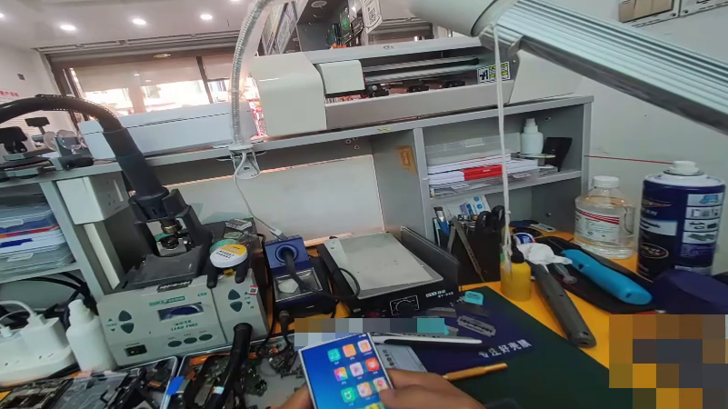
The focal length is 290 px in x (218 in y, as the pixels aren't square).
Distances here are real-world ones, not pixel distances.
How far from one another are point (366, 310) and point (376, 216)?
0.301 meters

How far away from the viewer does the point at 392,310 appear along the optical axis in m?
0.467

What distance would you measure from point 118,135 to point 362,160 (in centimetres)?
45.5

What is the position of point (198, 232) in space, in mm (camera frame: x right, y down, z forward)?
(-243, 55, 407)

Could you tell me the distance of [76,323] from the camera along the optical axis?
347 mm

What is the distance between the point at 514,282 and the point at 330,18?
2.033m

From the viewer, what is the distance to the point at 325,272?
0.528 metres

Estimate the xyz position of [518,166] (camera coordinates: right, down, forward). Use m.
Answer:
(0.254, -0.094, 0.552)

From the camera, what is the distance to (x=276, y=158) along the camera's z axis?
1.899 ft

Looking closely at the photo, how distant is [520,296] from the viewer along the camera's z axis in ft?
1.676

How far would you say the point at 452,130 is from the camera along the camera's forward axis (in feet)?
1.773

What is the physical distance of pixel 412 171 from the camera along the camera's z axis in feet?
1.664

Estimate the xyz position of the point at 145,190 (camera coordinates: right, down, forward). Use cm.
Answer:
(-28.2, -2.0, 33.3)

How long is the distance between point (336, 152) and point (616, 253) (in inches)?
21.11

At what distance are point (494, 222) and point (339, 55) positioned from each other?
1.311 ft

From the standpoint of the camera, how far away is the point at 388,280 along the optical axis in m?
0.484

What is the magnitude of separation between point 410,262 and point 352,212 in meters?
0.216

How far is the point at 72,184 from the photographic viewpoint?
0.318 m
